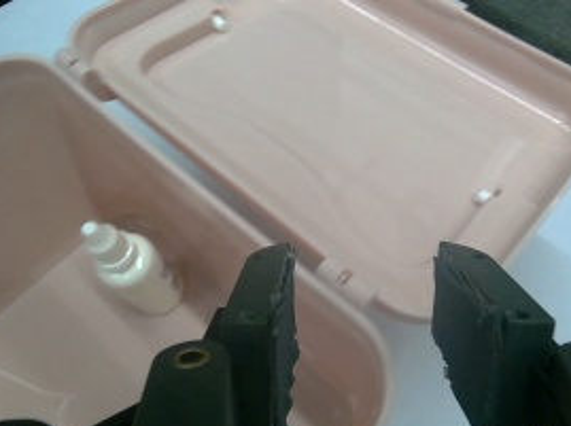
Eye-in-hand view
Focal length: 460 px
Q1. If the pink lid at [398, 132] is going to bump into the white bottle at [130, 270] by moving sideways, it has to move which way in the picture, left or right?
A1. Left

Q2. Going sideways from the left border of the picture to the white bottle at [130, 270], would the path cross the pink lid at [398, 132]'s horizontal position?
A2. No

